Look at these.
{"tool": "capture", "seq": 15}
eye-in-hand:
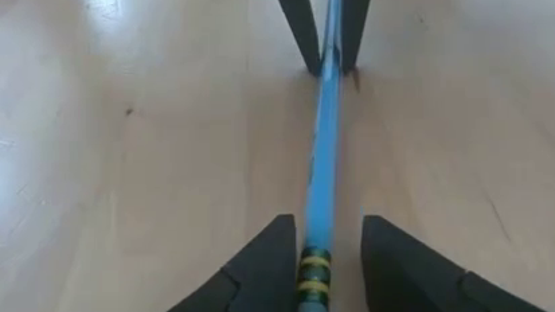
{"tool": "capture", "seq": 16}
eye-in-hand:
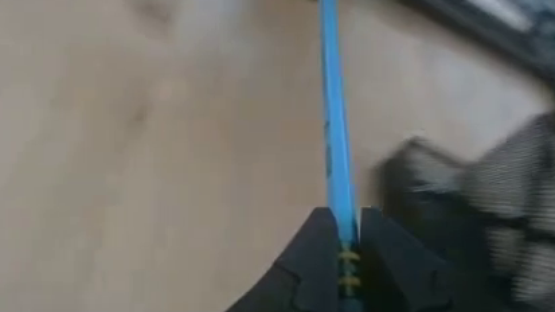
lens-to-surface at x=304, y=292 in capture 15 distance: 4.0 inches
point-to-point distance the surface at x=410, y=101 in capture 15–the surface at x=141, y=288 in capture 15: 4.5 inches
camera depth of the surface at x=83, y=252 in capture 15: 5.1 inches
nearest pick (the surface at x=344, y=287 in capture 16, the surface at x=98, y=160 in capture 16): the surface at x=344, y=287 in capture 16
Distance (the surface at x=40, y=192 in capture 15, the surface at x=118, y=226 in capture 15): 1.3 inches
